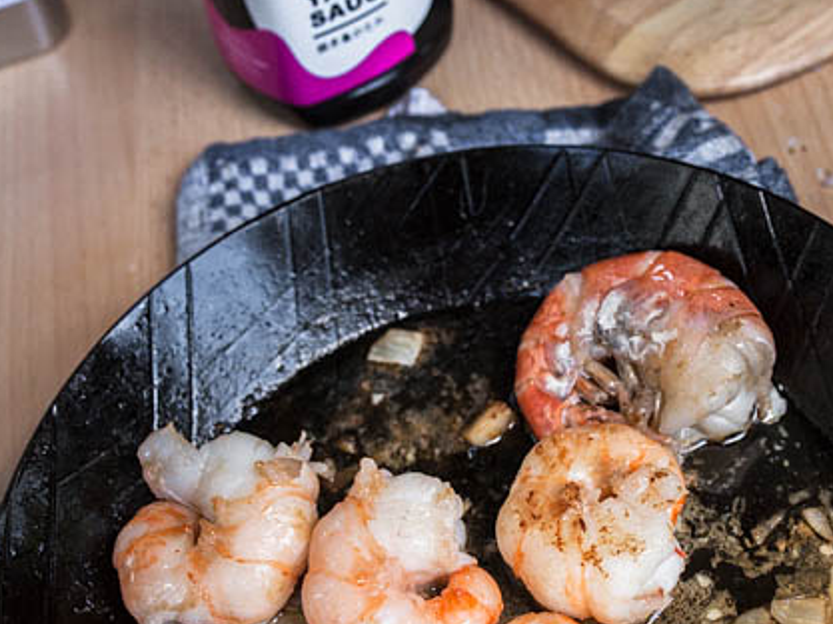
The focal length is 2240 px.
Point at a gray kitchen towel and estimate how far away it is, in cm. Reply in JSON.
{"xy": [434, 129], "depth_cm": 68.0}
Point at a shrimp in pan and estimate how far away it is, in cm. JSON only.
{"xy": [648, 353], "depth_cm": 58.9}
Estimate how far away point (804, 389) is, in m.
0.596
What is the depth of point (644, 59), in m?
0.695
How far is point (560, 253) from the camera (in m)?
0.635
